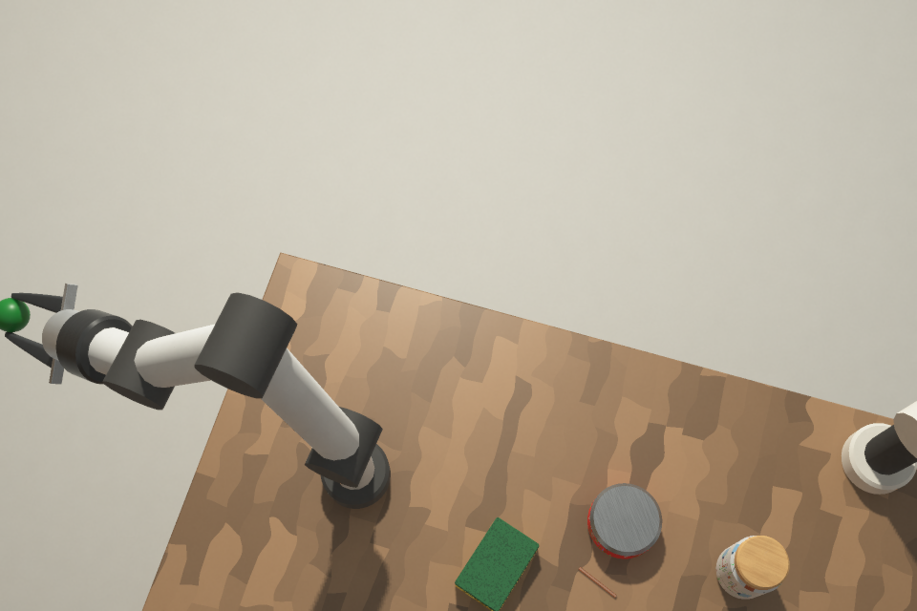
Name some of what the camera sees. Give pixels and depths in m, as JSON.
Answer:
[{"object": "jar", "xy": [753, 567], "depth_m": 1.141}, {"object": "sponge", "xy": [497, 565], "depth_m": 1.211}]

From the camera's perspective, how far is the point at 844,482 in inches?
50.04

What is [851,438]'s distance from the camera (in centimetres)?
126.1

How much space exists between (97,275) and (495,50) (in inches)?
41.52

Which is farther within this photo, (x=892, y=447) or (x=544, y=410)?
(x=544, y=410)

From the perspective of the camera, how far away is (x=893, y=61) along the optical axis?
97.60 inches

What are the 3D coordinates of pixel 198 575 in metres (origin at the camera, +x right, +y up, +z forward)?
(-0.308, -0.319, 1.234)

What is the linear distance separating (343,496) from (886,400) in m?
1.403

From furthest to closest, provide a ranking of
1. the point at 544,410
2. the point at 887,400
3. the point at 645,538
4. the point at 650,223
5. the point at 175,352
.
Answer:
the point at 650,223 > the point at 887,400 > the point at 544,410 > the point at 645,538 > the point at 175,352

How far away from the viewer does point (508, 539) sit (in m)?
1.222

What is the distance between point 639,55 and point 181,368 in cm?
182.2

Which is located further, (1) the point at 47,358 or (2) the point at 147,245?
(2) the point at 147,245

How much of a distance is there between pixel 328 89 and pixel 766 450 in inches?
59.93

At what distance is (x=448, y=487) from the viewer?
1271 mm

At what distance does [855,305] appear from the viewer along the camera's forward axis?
7.408 ft

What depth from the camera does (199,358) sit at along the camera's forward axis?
858 millimetres

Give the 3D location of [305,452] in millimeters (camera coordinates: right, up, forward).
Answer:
(-189, -181, 1287)

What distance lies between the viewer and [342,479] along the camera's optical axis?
1117 millimetres
